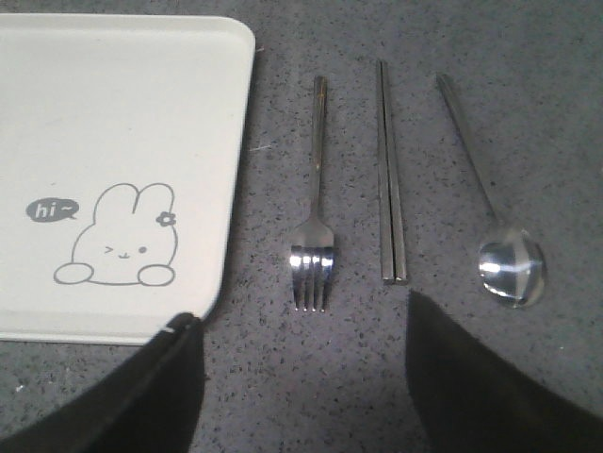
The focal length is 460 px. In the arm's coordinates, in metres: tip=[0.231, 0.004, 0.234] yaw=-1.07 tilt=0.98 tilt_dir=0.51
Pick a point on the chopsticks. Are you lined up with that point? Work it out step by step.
Chopsticks: pixel (389, 180)
Where the gripper would land, going straight down: (315, 439)
Error right in the picture ≈ 0.051 m
Error up in the picture ≈ 0.148 m
Picture right, in the arm's axes = (cos(yaw), sin(yaw)) = (cos(-1.07), sin(-1.07)) = (0.480, -0.877)
Picture up, in the arm's axes = (-sin(yaw), cos(yaw)) = (0.877, 0.480)
Move = error right · picture right + error up · picture up = 0.051 · (0.480, -0.877) + 0.148 · (0.877, 0.480) = (0.154, 0.026) m
New position = tip + move = (0.231, 0.004) + (0.154, 0.026) = (0.385, 0.030) m
Length of the move = √(0.154² + 0.026²) = 0.156 m
Lined up (within 0.02 m)? 0.156 ≥ 0.02, so no
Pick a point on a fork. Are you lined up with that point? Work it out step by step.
Fork: pixel (316, 190)
Where the gripper would land, going straight down: (315, 439)
Error right in the picture ≈ 0.004 m
Error up in the picture ≈ 0.141 m
Picture right, in the arm's axes = (cos(yaw), sin(yaw)) = (cos(-1.07), sin(-1.07)) = (0.480, -0.877)
Picture up, in the arm's axes = (-sin(yaw), cos(yaw)) = (0.877, 0.480)
Move = error right · picture right + error up · picture up = 0.004 · (0.480, -0.877) + 0.141 · (0.877, 0.480) = (0.126, 0.064) m
New position = tip + move = (0.231, 0.004) + (0.126, 0.064) = (0.357, 0.068) m
Length of the move = √(0.126² + 0.064²) = 0.141 m
Lined up (within 0.02 m)? 0.141 ≥ 0.02, so no
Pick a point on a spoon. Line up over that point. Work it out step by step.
Spoon: pixel (508, 264)
Where the gripper would land, going straight down: (315, 439)
Error right in the picture ≈ 0.111 m
Error up in the picture ≈ 0.088 m
Picture right, in the arm's axes = (cos(yaw), sin(yaw)) = (cos(-1.07), sin(-1.07)) = (0.480, -0.877)
Picture up, in the arm's axes = (-sin(yaw), cos(yaw)) = (0.877, 0.480)
Move = error right · picture right + error up · picture up = 0.111 · (0.480, -0.877) + 0.088 · (0.877, 0.480) = (0.130, -0.055) m
New position = tip + move = (0.231, 0.004) + (0.130, -0.055) = (0.361, -0.051) m
Length of the move = √(0.130² + (-0.055)²) = 0.141 m
Lined up before the move (within 0.02 m)? 0.141 ≥ 0.02, so no
